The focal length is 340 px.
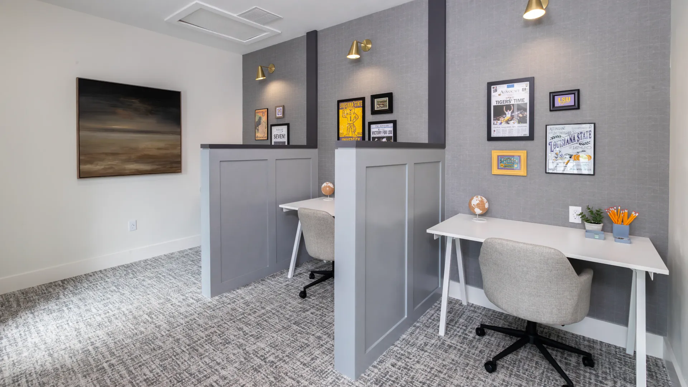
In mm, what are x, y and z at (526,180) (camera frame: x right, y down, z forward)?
(1361, -97, 2535)

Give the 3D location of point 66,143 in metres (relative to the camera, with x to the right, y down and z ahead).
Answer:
(-2.66, -0.48, 3.26)

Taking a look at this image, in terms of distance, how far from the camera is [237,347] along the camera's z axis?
7.14 feet

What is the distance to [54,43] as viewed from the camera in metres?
3.14

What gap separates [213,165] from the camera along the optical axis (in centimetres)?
277

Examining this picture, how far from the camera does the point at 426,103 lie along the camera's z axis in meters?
3.01

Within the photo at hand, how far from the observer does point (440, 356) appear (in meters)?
2.09

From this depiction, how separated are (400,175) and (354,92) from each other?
164 centimetres

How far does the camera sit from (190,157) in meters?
4.25

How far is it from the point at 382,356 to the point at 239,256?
160 centimetres

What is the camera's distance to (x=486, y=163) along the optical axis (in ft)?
8.86

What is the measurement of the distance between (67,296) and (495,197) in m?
3.67

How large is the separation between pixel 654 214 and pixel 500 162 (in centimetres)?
96

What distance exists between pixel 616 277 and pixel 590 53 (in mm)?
1482

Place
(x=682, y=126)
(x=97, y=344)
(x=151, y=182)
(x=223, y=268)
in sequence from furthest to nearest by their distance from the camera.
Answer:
(x=151, y=182) → (x=223, y=268) → (x=97, y=344) → (x=682, y=126)

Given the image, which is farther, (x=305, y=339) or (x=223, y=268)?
(x=223, y=268)

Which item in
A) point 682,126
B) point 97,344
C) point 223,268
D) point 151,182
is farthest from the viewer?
point 151,182

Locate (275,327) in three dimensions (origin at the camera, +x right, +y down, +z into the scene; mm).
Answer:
(-490, 953, 2416)

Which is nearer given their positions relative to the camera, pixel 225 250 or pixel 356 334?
pixel 356 334

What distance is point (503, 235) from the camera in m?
2.12

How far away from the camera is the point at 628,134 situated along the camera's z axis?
2141 millimetres

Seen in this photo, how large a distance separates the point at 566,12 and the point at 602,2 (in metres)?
0.19

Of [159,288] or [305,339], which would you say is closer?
[305,339]
